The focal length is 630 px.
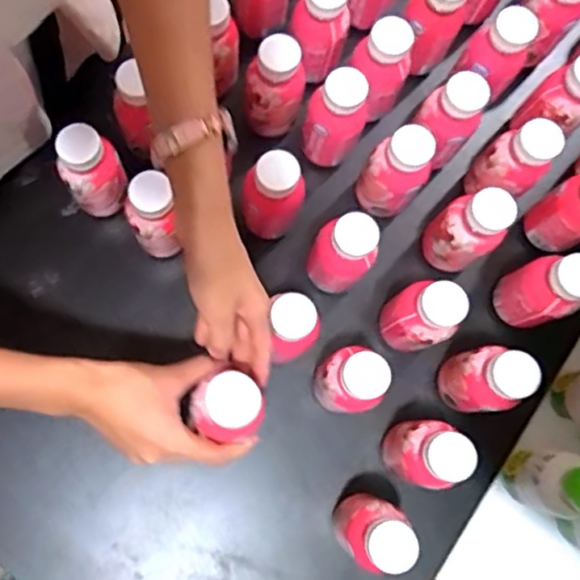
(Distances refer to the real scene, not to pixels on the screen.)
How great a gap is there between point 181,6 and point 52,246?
0.35m

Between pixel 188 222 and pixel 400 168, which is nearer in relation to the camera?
pixel 188 222

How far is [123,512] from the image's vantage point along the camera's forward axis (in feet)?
2.02

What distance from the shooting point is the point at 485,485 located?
26.38 inches

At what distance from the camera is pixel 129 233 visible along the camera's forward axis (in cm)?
71.4

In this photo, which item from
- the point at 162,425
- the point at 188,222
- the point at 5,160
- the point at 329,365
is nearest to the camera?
the point at 188,222

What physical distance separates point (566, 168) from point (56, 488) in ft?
2.15

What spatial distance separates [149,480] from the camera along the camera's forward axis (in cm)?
62.4

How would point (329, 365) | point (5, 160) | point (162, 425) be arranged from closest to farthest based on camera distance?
point (162, 425) < point (329, 365) < point (5, 160)

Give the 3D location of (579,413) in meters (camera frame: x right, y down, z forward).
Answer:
(0.279, 0.120, 0.635)

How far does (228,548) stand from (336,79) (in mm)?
466

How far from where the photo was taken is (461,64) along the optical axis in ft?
2.23

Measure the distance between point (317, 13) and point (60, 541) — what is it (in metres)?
0.58

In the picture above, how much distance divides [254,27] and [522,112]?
302 mm

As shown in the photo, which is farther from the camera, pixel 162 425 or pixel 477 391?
pixel 477 391

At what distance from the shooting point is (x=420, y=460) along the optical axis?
0.56 m

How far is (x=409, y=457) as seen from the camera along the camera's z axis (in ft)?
1.85

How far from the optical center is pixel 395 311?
1.978 ft

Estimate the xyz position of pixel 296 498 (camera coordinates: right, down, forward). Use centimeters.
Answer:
(0.6, 21.3, 64.5)

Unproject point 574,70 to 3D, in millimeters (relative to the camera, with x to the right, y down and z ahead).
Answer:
(271, -210, 630)

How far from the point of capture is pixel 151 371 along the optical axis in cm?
48.5

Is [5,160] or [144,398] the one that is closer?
[144,398]

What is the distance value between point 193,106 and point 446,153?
0.34 m
